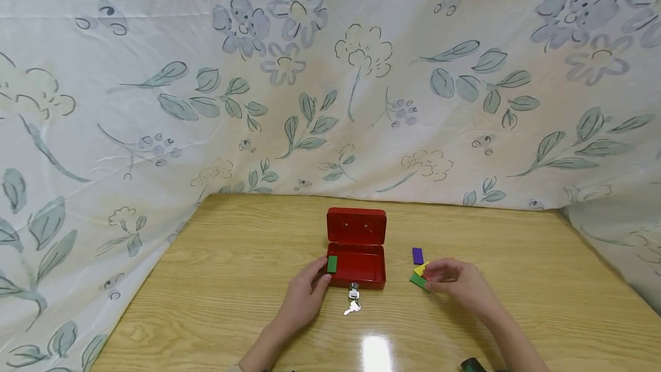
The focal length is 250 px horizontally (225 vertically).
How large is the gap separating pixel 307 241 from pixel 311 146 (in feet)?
0.872

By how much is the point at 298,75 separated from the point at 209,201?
49.1 cm

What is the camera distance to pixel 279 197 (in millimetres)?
754

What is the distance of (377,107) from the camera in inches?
22.46

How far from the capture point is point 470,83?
0.516 m

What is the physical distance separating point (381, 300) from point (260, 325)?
0.777ft

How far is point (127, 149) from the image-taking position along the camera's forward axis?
43.5 cm

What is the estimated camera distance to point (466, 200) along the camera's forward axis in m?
0.674

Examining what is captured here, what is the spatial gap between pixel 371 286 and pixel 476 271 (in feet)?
0.644

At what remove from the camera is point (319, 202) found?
73.1 centimetres

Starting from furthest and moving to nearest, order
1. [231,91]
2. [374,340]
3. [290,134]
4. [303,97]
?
[290,134] > [303,97] > [231,91] > [374,340]

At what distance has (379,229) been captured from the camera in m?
0.531

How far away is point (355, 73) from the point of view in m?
0.517

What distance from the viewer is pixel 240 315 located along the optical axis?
0.476 meters

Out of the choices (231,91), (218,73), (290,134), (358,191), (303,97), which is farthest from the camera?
(358,191)

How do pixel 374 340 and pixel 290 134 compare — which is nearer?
pixel 374 340

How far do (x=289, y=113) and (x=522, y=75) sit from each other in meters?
0.501

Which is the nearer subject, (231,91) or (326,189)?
(231,91)

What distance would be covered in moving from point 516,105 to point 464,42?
0.186 meters

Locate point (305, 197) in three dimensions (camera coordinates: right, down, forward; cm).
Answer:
(-7.5, 3.9, 75.1)

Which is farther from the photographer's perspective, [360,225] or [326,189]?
[326,189]

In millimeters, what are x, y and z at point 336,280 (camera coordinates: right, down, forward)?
(13, 224, 530)

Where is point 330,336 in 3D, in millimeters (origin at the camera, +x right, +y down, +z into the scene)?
(0, 297, 439)
